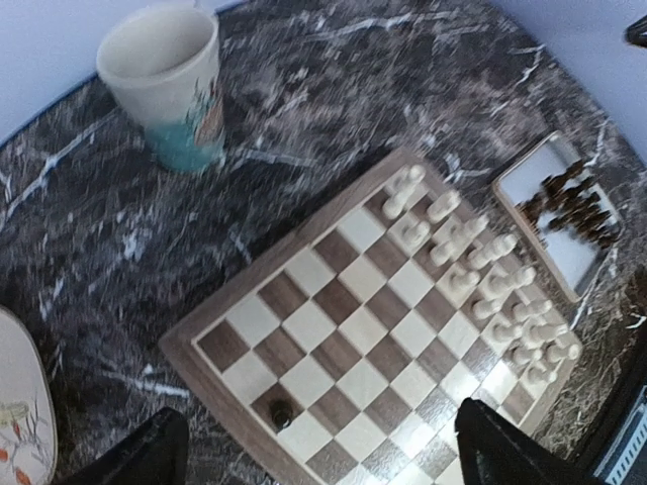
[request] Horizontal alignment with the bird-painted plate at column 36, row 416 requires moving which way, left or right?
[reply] Left.
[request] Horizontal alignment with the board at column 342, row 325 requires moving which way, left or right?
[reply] Right.
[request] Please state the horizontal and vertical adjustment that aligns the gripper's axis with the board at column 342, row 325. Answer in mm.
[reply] Right: 17 mm; down: 77 mm.
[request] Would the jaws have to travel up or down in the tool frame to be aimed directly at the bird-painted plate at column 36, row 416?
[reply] Down.
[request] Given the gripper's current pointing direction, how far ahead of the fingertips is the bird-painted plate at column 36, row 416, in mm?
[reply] About 72 mm.
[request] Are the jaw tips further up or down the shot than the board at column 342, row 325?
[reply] Down.
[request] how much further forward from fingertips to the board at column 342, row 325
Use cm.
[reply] About 15 cm.
